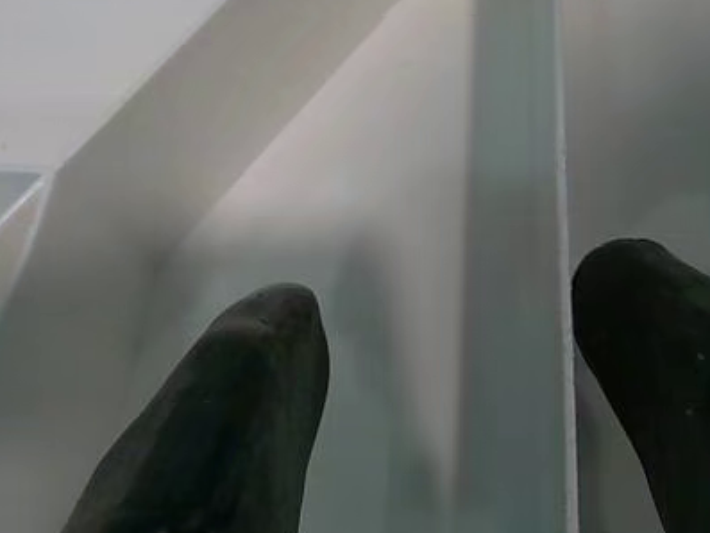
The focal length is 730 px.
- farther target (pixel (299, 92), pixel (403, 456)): Pixel (299, 92)
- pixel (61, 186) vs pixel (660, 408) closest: Pixel (660, 408)
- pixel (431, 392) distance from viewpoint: 12.0 cm
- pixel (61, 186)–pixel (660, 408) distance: 9.4 cm
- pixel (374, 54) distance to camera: 15.6 cm
